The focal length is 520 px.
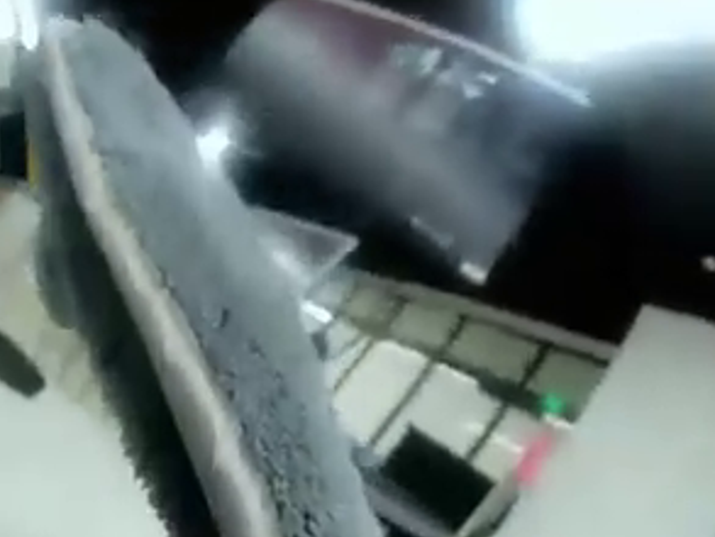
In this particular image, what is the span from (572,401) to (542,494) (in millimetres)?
1263

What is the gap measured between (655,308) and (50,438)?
327.8 centimetres

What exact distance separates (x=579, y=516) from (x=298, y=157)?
2563 millimetres

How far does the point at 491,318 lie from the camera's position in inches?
182.43

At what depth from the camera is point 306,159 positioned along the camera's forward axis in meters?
0.753

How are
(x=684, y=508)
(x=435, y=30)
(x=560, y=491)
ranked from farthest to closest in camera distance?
(x=560, y=491), (x=684, y=508), (x=435, y=30)

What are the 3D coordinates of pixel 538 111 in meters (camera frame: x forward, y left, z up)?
(0.705, -0.266, 0.236)

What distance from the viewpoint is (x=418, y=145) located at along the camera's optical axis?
0.722 m

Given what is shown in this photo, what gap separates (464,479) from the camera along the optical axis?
11.270 feet

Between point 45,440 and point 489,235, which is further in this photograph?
point 489,235

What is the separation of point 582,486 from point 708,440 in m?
0.787

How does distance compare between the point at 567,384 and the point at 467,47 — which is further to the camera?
the point at 567,384

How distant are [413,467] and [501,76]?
3513 mm

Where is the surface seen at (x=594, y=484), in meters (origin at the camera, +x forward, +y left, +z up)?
(2.466, -1.345, -1.119)

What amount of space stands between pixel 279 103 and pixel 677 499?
266.9 centimetres

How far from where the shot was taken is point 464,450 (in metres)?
3.958

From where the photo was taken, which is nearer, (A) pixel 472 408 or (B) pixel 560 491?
(B) pixel 560 491

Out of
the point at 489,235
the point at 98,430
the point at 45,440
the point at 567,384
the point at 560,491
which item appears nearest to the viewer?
the point at 45,440

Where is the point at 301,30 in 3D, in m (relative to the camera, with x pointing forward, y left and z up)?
(0.853, 0.086, 0.428)

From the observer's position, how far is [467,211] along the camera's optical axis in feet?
2.203

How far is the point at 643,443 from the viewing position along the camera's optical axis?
96.59 inches

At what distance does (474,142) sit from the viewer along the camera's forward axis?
0.706 m

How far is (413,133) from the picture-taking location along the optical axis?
0.731 m
